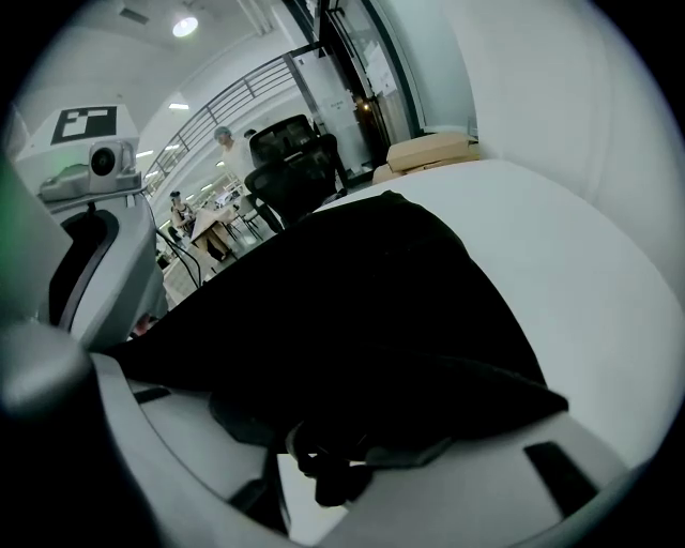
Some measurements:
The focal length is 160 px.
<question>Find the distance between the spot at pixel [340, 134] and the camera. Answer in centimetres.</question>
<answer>It's 219.3 cm away.</answer>
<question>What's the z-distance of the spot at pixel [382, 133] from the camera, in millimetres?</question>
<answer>The camera is 1656 mm from the spot at pixel [382, 133].</answer>
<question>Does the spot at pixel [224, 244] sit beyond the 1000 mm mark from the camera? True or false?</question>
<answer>True</answer>
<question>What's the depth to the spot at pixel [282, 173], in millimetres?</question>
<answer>Depth: 704 mm.</answer>
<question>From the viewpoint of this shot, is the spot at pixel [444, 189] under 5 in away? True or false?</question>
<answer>False</answer>
